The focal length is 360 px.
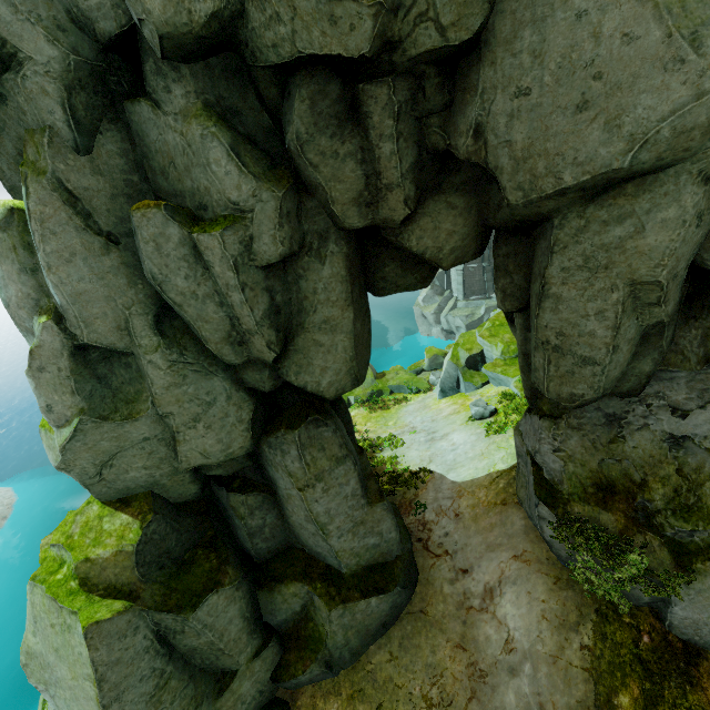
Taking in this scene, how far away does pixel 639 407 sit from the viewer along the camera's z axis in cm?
750

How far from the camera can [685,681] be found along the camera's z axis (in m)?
6.95

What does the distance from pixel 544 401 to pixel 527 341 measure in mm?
1538

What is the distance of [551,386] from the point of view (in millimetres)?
7371

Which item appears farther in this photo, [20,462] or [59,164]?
[20,462]

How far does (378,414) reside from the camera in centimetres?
2533

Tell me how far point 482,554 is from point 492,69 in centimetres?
1189

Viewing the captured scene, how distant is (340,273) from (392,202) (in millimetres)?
1790

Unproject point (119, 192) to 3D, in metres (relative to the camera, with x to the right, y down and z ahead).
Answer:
(-4.15, -2.86, 6.25)

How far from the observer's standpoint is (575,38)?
13.4 feet

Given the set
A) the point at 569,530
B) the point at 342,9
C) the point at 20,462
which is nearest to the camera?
the point at 342,9

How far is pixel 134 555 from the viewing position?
27.0 ft

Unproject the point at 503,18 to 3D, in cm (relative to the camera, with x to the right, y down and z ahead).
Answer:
(185, -421, 444)

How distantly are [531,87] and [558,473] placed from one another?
7647 millimetres

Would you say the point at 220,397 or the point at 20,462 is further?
the point at 20,462

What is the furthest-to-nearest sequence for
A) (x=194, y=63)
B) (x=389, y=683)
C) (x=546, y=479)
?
1. (x=389, y=683)
2. (x=546, y=479)
3. (x=194, y=63)

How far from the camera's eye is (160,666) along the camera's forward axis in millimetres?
8102

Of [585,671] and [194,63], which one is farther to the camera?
[585,671]

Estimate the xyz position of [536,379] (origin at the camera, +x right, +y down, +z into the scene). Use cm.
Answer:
(397, 55, 777)

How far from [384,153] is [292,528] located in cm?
994

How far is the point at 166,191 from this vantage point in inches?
251

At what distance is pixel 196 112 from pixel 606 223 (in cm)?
653

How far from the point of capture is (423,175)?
616 centimetres
